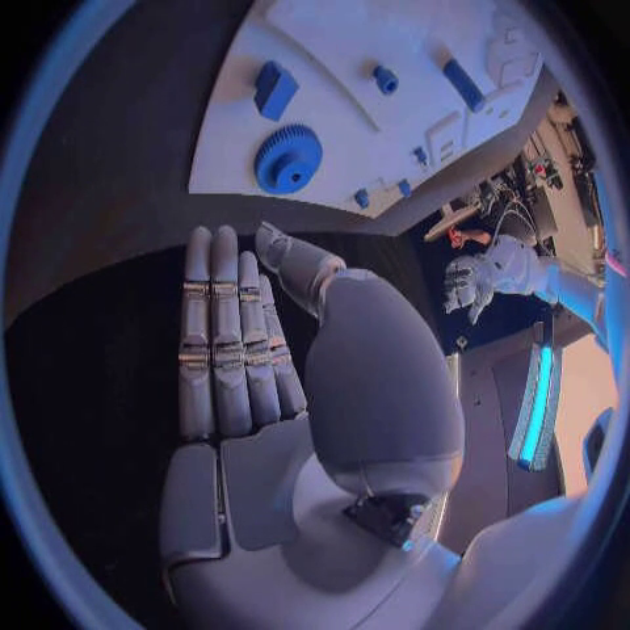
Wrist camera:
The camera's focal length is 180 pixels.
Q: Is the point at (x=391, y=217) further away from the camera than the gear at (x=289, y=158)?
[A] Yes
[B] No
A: [A] Yes
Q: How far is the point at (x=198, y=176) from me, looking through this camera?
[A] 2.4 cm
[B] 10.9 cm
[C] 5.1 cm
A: [B] 10.9 cm
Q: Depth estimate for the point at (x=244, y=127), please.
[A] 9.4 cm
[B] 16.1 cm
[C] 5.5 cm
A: [A] 9.4 cm
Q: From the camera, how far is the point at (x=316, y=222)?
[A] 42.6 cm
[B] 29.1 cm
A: [B] 29.1 cm
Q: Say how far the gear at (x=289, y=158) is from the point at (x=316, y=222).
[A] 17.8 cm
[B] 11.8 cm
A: [A] 17.8 cm
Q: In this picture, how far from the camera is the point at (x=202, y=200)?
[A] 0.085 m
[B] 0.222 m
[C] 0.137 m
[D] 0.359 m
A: [C] 0.137 m
